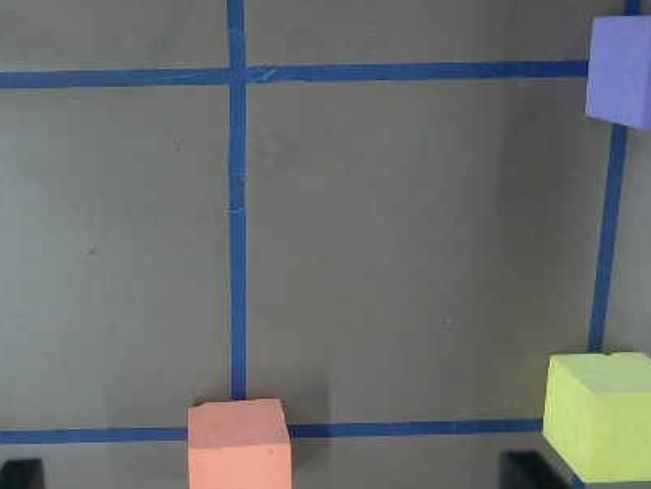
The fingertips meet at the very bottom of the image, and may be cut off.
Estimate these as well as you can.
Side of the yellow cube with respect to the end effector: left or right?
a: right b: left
a
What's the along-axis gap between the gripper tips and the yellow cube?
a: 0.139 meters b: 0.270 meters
b
